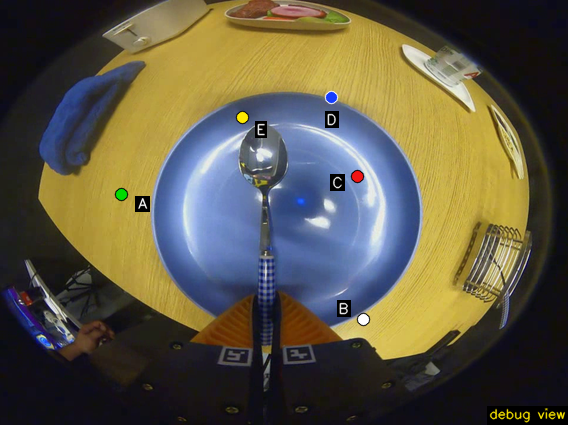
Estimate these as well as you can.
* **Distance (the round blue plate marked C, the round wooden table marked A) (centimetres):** 23.3
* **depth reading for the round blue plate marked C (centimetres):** 14.5
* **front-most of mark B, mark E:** mark E
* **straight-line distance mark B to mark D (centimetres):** 25.0
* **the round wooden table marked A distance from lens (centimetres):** 15.4
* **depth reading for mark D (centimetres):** 14.5
